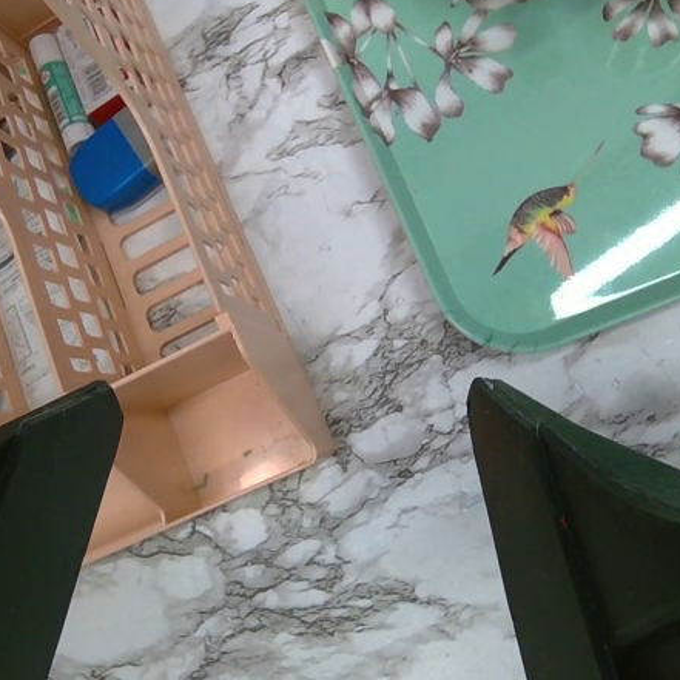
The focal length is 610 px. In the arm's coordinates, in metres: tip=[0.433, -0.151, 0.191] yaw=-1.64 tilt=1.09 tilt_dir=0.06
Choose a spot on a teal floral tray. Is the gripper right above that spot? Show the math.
Teal floral tray: pixel (588, 141)
Where the gripper would land: (384, 416)
Error right in the picture ≈ 0.110 m
Error up in the picture ≈ 0.136 m
Picture right, in the arm's axes = (cos(yaw), sin(yaw)) = (cos(-1.64), sin(-1.64)) = (-0.069, -0.998)
Picture up, in the arm's axes = (-sin(yaw), cos(yaw)) = (0.998, -0.069)
Move = error right × picture right + error up × picture up = 0.110 × (-0.069, -0.998) + 0.136 × (0.998, -0.069) = (0.128, -0.119) m
Target = tip + move = (0.433, -0.151) + (0.128, -0.119) = (0.561, -0.270) m
Distance to move = √(0.128² + (-0.119)²) = 0.175 m
Lined up (within 0.02 m)? 0.175 ≥ 0.02, so no
